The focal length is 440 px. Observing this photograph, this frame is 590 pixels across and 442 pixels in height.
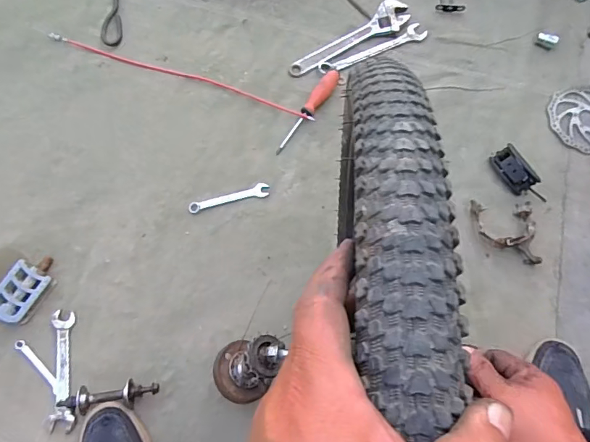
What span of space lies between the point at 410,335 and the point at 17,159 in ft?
2.63

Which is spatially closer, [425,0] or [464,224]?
[464,224]

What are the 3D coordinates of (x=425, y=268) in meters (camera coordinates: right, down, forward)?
(0.054, 0.020, 0.182)

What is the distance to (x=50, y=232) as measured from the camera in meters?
0.73

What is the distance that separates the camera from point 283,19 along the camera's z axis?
0.89 m

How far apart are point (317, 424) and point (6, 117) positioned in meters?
0.86

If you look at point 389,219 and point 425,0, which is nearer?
point 389,219

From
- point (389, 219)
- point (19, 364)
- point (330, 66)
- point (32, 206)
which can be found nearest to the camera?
point (389, 219)

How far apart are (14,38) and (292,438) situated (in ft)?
3.10

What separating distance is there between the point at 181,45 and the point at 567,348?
85.9cm

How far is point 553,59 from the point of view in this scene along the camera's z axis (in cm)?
89.5

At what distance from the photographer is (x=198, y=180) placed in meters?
0.78

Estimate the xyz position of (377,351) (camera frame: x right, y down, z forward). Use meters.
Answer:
(0.033, 0.052, 0.176)

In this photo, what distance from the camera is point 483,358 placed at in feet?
1.32

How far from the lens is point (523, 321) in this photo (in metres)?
0.71

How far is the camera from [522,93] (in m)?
0.86

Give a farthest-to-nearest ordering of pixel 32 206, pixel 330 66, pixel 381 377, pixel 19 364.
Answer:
pixel 330 66
pixel 32 206
pixel 19 364
pixel 381 377

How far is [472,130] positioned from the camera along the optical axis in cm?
83.3

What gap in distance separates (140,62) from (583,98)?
2.812ft

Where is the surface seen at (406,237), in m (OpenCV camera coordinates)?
(0.048, 0.007, 0.188)

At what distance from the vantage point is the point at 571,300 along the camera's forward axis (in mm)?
730

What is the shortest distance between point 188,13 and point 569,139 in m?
0.78

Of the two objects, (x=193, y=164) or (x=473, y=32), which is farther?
(x=473, y=32)
